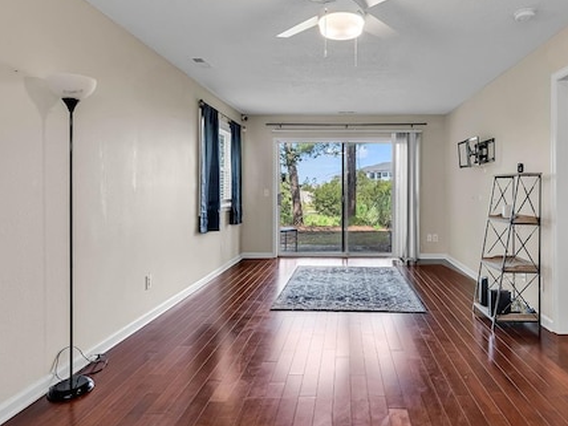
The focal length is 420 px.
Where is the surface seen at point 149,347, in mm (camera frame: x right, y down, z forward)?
(-981, 992, 3346)

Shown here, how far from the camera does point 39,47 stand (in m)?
2.55

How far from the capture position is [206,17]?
308 centimetres

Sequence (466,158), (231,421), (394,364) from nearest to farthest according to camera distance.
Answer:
(231,421) → (394,364) → (466,158)

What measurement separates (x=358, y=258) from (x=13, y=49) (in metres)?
5.70

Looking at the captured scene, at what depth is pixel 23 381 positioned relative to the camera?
2.51m

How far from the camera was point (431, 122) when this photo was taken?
674 cm

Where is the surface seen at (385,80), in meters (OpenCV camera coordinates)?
(1.17, -1.52, 4.63)

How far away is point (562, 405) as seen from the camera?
2182 mm

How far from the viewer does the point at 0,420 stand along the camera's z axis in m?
2.35

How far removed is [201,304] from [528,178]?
3444mm

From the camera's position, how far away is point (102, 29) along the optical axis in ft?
10.3

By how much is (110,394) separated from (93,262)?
921 mm

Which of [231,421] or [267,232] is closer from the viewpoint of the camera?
[231,421]

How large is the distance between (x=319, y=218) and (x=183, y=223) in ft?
10.2

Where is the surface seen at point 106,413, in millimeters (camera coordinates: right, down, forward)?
(-913, 1048, 2408)

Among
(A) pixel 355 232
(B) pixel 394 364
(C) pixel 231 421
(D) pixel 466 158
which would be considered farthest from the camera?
(A) pixel 355 232

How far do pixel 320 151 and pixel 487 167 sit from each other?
3047mm

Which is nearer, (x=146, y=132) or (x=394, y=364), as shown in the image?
(x=394, y=364)

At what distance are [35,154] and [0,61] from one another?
502mm

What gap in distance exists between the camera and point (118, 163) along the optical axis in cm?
339

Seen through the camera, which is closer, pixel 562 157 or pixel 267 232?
pixel 562 157

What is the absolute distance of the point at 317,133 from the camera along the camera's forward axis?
23.1 feet
